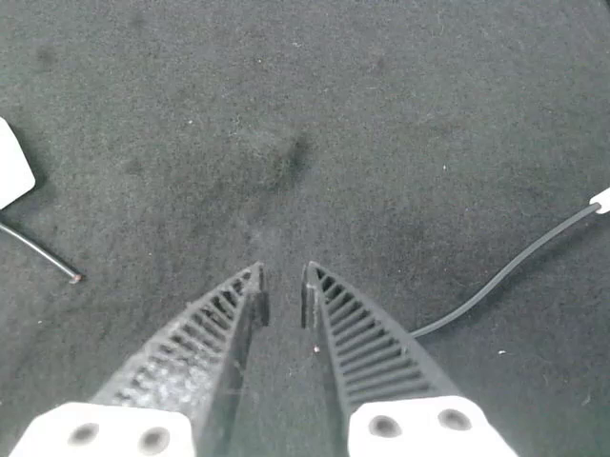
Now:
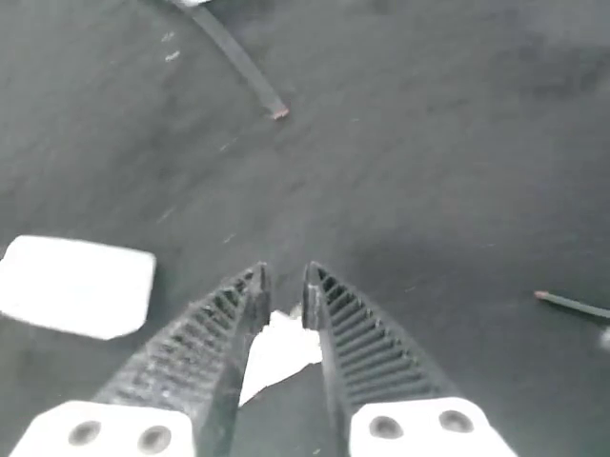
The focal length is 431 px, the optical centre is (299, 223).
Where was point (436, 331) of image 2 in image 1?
[254, 412]
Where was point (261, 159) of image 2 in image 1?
[75, 319]
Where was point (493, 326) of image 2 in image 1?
[297, 388]
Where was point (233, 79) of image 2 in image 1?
[38, 262]
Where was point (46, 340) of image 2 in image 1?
out of view
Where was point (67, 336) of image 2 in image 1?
out of view
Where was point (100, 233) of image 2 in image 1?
out of view
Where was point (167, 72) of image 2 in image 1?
out of view
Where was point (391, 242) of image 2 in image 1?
hidden
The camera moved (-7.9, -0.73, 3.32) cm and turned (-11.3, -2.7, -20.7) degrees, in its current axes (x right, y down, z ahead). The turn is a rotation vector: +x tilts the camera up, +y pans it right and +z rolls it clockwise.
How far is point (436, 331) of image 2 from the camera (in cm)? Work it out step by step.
Match in image 1: (254, 412)
Lens distortion: small
With the camera's turn undone = (254, 412) rotated by (11.3, 2.7, 20.7) degrees = (231, 296)
Shift in x = 231 − 436 = -205 px
Pixels from centre = 231 − 299 = -68 px
Depth = (focal length × move right − pixels from centre × move ahead) / shift = (431 × (-7.9) − (-68) × 3.32) / (-205) = (-3404.9 − (-225.76)) / (-205) = -3179.14 / (-205) = 15.5 cm
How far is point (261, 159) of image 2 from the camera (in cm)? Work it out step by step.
Match in image 1: (75, 319)
Lens distortion: small
With the camera's turn undone = (75, 319) rotated by (11.3, 2.7, 20.7) degrees = (97, 154)
Shift in x = 97 − 261 = -164 px
Pixels from centre = 97 − 299 = -202 px
Depth = (focal length × move right − pixels from centre × move ahead) / shift = (431 × (-7.9) − (-202) × 3.32) / (-164) = (-3404.9 − (-670.64)) / (-164) = -2734.26 / (-164) = 16.7 cm
